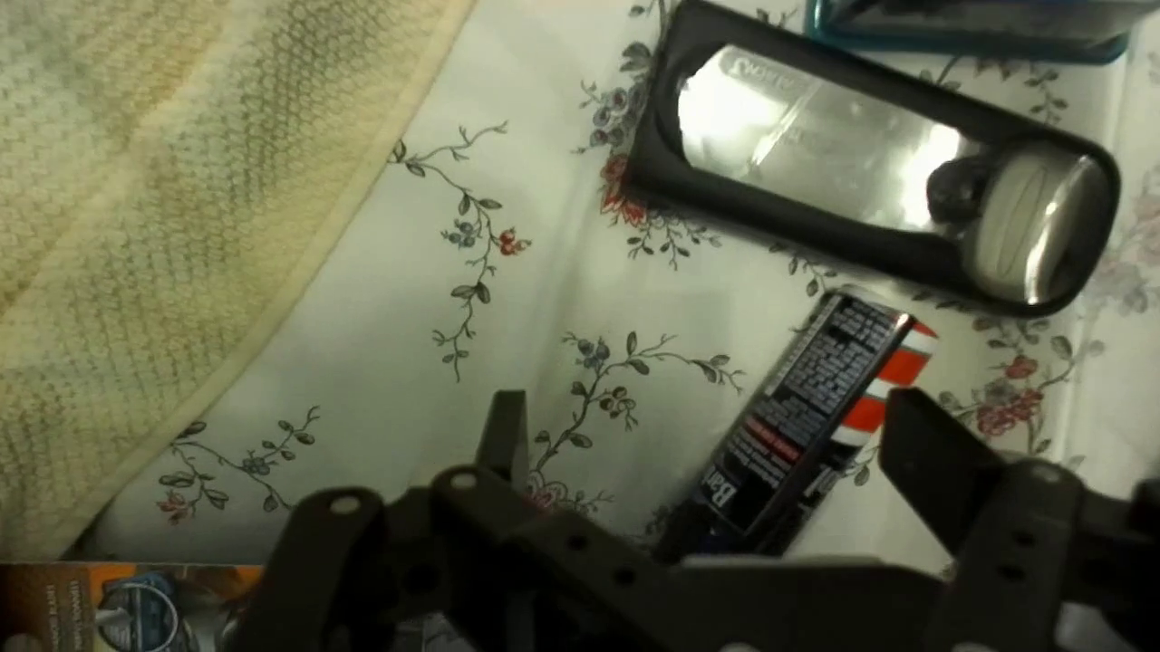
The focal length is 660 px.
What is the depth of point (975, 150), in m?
0.197
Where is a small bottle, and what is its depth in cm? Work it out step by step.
Position in the image: (802, 407)
Edges: (744, 407), (836, 472)
Apparent size = sqrt((836 - 744)**2 + (472 - 407)**2) = 113 px
Physical size ~ 3.4 cm
Distance from the camera = focal length * physical size / apparent size = 660 * 3.4 / 113 = 19.9 cm
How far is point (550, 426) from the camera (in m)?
0.218
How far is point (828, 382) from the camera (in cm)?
20.9
